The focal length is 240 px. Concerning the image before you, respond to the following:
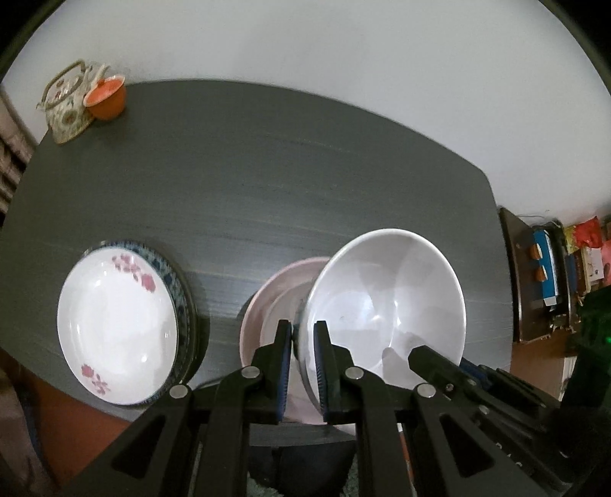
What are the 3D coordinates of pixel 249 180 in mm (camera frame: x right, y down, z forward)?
(-69, -107, 291)

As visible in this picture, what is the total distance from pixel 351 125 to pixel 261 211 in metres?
0.25

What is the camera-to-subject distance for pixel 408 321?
14.0 cm

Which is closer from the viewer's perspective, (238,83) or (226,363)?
(226,363)

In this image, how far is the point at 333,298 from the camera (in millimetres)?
137

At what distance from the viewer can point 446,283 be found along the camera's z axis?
12.0 cm

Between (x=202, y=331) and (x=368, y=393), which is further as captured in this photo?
(x=202, y=331)

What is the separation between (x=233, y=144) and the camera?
301 mm

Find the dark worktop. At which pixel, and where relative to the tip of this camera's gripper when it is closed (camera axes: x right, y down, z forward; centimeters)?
(267, 172), offset (-4.6, -15.6, 17.0)

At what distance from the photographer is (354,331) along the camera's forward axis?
142mm

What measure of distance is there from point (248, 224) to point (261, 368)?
0.22 meters

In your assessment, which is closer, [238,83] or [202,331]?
[202,331]

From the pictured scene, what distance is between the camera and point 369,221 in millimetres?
317

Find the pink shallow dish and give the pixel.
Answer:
[267, 306]

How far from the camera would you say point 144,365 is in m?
0.19

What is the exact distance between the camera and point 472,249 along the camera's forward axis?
0.37m

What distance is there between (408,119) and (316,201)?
1.053 ft

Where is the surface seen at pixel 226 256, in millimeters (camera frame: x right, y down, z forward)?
(-86, -7, 259)

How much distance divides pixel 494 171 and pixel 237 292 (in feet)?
2.35
